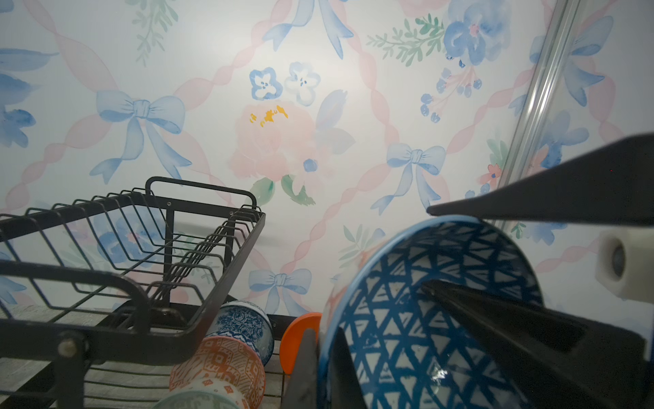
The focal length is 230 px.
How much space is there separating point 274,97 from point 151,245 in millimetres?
374

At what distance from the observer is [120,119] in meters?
0.414

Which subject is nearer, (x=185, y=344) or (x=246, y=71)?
(x=185, y=344)

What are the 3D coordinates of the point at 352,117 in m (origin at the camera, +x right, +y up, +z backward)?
(0.064, 0.183, -0.484)

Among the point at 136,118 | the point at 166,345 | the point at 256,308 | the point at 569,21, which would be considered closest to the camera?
the point at 166,345

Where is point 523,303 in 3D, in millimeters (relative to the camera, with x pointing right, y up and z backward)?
(94, -41, -107)

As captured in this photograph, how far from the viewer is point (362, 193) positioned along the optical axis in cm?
52.3

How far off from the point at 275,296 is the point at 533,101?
719mm

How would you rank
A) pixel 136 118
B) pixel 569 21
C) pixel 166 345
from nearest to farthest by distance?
pixel 166 345, pixel 136 118, pixel 569 21

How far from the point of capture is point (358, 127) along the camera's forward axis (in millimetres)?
491

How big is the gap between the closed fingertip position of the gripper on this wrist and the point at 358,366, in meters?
0.042

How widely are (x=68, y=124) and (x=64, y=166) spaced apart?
0.232 feet

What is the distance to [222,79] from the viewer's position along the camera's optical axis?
1.410ft

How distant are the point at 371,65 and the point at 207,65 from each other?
0.318 meters

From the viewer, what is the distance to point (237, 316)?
35.2cm

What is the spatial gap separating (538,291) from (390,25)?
0.515 metres

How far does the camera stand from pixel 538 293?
0.382 feet

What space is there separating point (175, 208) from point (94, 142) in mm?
223

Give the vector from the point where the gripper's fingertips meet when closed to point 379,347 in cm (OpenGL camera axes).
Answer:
(3.3, -2.0, -3.3)

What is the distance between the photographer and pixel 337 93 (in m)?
0.470

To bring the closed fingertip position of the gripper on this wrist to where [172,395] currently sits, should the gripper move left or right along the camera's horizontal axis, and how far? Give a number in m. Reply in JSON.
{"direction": "left", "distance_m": 0.143}

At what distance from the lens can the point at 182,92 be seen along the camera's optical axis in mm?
423

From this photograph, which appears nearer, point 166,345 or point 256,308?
point 166,345

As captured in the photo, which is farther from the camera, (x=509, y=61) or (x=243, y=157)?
(x=509, y=61)

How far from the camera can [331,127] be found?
0.481 m

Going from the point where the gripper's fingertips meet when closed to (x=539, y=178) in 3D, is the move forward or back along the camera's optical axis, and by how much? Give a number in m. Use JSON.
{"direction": "back", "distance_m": 0.023}

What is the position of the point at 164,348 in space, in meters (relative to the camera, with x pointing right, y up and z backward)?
(-0.081, -0.066, -0.117)
